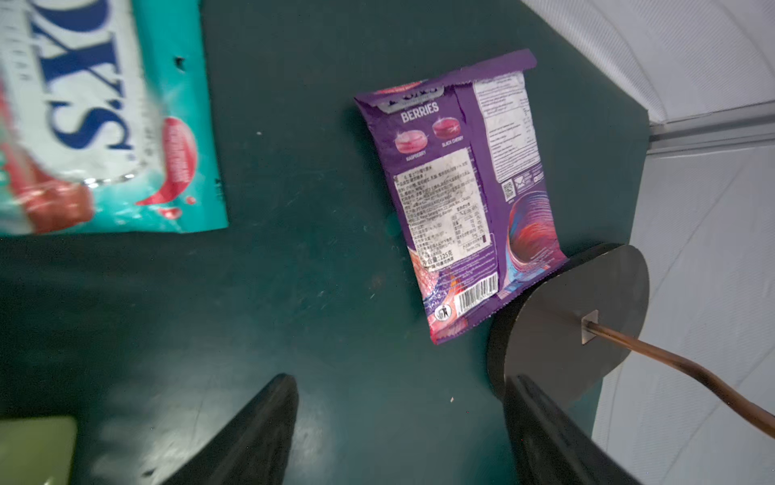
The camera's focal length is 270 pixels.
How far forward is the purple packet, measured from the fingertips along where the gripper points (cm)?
10.7 centimeters.
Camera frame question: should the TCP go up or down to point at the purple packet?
Up.
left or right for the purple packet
Right.
